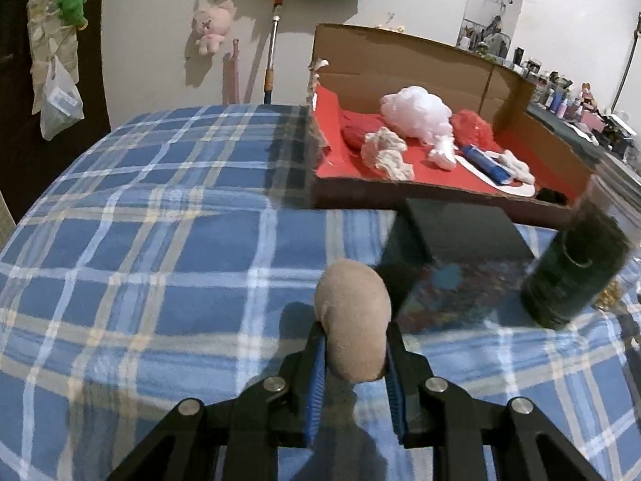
What would you say the width of the beige soft ball at (354, 322) is? Reply in plain English. The true width of the beige soft ball at (354, 322) is 0.028m.
Who's farther from the camera here, the beige soft ball at (354, 322) or the blue checked blanket at (144, 238)? Reply in plain English. When the beige soft ball at (354, 322) and the blue checked blanket at (144, 238) are compared by camera distance, the farther is the blue checked blanket.
